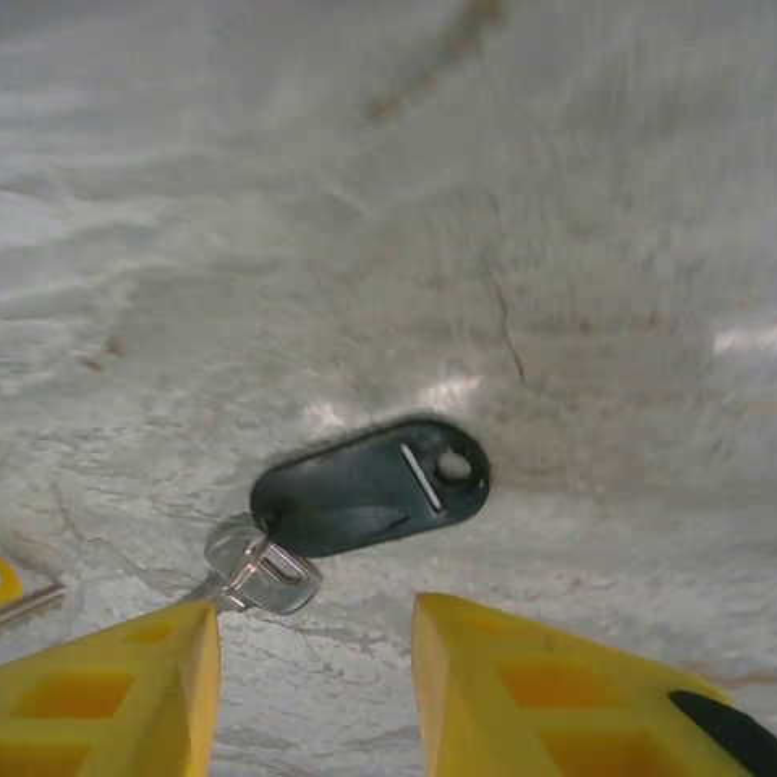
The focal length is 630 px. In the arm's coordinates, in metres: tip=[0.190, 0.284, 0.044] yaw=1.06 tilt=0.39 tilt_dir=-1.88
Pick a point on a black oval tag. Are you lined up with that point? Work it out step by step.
Black oval tag: pixel (376, 484)
Spot straight below the gripper: (374, 505)
Gap right in the image ≈ 0.001 m
Gap up in the image ≈ 0.005 m
Image right, in the arm's axes = (cos(yaw), sin(yaw)) = (cos(1.06), sin(1.06)) = (0.489, 0.872)
Image up, in the arm's axes = (-sin(yaw), cos(yaw)) = (-0.872, 0.489)
Move = gap right × image right + gap up × image up = 0.001 × (0.489, 0.872) + 0.005 × (-0.872, 0.489) = (-0.004, 0.003) m
Target = tip + move = (0.190, 0.284) + (-0.004, 0.003) = (0.186, 0.287) m
Length of the move = √((-0.004)² + 0.003²) = 0.005 m
Lined up (within 0.02 m)? 0.005 < 0.02, so yes
